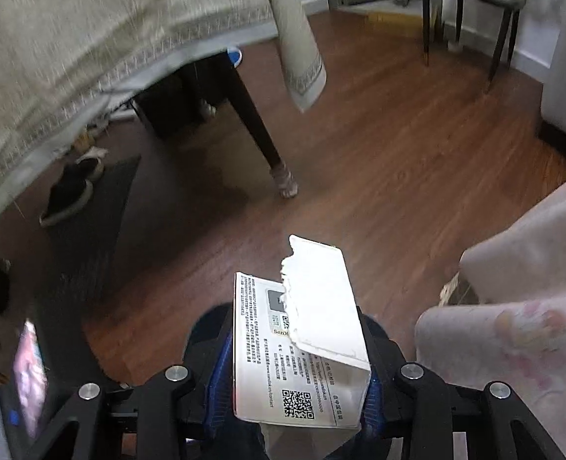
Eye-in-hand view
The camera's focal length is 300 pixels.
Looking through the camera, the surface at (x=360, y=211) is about 70.4 centimetres away.
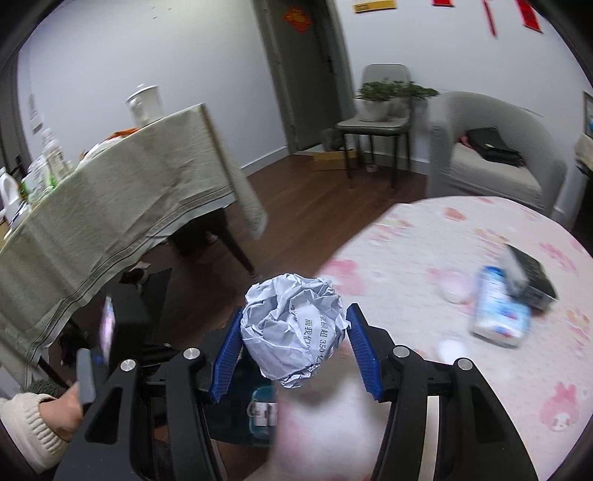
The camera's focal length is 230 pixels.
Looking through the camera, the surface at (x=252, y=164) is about 203.1 centimetres away.
